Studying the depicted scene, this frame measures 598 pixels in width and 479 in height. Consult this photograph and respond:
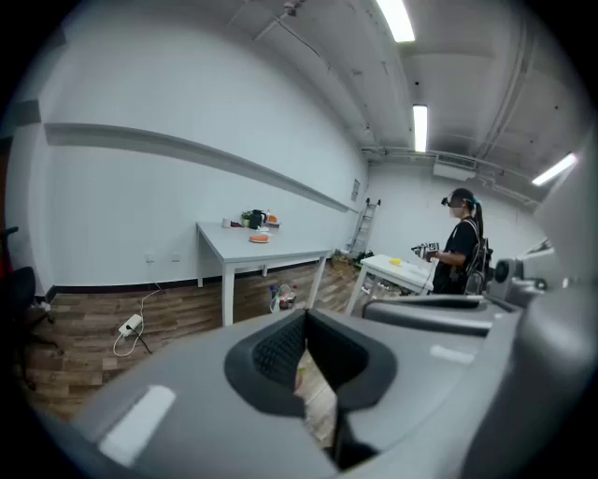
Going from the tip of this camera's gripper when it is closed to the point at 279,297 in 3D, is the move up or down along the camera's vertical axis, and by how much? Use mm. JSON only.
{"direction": "down", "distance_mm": 444}

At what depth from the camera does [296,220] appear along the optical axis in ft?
7.483

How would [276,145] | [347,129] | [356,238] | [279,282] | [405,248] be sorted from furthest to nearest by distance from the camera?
[356,238]
[405,248]
[347,129]
[279,282]
[276,145]

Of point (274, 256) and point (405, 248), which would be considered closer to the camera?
point (274, 256)

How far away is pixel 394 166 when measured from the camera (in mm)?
3223

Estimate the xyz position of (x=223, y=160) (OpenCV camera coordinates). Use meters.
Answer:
(-0.797, -0.823, 1.241)

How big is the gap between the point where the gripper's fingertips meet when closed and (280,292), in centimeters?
120.9

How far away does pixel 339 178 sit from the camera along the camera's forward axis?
2.651 meters

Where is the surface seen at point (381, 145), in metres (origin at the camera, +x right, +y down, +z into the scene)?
(1.945, -2.274, 2.750)

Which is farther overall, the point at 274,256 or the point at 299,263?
the point at 299,263

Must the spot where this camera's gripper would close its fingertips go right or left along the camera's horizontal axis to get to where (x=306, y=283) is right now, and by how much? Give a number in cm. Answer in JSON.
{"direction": "right", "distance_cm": 8.5}

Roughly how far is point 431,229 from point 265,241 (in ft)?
12.548

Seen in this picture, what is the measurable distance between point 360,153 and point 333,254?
8.587 feet

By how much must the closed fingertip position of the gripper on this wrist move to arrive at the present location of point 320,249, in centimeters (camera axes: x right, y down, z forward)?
(16.9, 3.1, 112.1)

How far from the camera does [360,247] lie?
3.873 m

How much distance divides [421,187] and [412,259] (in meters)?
1.859

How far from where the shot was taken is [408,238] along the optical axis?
3058 mm

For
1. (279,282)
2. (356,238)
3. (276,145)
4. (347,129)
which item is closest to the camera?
(276,145)

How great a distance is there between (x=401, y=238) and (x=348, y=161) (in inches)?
90.63

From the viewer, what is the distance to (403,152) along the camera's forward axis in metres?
2.529

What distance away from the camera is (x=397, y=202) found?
3.236 meters

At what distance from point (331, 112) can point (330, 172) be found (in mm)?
1101

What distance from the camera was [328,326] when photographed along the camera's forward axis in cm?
8.5

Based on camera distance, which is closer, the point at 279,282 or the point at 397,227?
the point at 279,282

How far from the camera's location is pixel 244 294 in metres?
1.492

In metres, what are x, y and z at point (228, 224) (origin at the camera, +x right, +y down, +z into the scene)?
(-0.697, -0.152, 1.267)

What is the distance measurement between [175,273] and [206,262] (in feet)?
1.201
